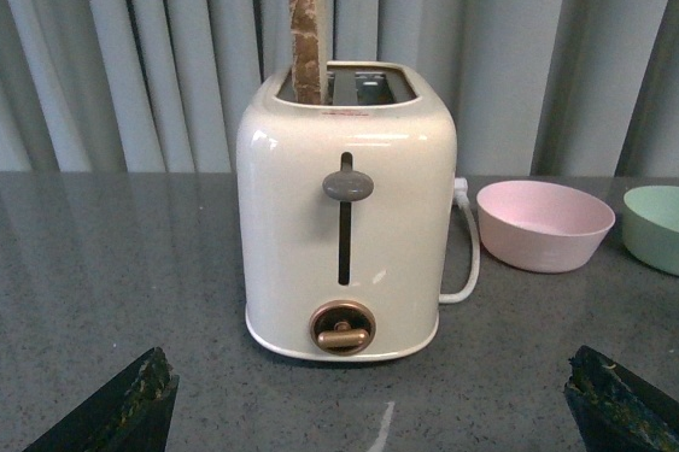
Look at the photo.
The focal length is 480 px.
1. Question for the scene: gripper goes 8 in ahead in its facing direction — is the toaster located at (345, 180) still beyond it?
No.
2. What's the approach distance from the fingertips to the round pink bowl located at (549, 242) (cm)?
~26.4 cm.
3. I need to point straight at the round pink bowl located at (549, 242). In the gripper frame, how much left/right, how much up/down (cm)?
17.9 cm right and 11.8 cm down.
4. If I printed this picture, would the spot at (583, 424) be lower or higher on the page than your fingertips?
Lower.
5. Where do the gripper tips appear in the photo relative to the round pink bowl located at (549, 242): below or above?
Below.
